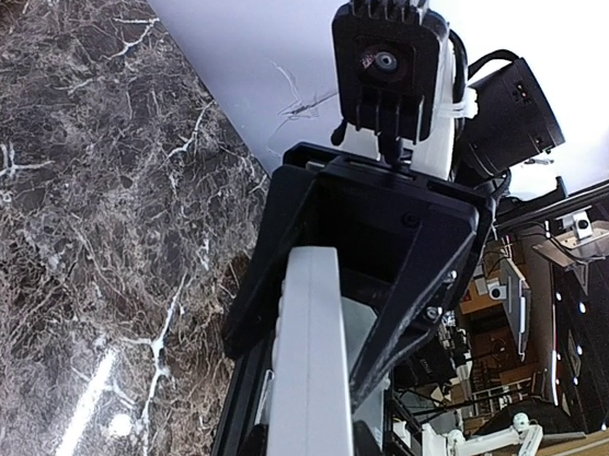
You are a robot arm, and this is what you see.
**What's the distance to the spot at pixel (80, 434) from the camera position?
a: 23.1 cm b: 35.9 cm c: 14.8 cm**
a

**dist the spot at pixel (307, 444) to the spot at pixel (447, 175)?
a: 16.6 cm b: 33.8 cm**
a

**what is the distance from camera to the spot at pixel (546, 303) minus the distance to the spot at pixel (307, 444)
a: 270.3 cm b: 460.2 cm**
b

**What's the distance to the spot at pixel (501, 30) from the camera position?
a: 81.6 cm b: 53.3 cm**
b

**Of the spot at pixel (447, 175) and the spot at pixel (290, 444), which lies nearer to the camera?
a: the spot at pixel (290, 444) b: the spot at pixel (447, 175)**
a

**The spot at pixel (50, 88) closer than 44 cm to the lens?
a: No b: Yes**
b

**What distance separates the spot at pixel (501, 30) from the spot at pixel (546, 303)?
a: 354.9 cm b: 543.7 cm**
b

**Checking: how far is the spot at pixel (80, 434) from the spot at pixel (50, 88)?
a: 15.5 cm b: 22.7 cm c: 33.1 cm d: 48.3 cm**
c

